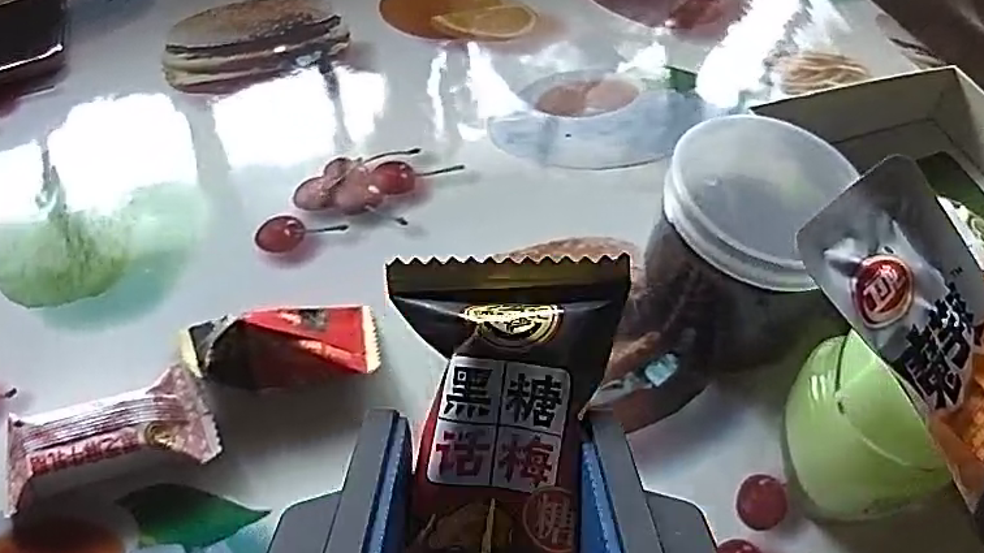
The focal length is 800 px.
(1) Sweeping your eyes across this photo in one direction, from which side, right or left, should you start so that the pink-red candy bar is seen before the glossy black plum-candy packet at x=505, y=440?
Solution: left
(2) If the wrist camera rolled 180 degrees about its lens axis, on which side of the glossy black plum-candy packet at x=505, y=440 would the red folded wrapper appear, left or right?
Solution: right
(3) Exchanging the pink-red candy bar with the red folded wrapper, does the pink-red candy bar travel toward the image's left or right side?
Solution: right
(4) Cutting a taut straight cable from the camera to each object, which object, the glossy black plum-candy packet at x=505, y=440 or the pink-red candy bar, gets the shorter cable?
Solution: the glossy black plum-candy packet
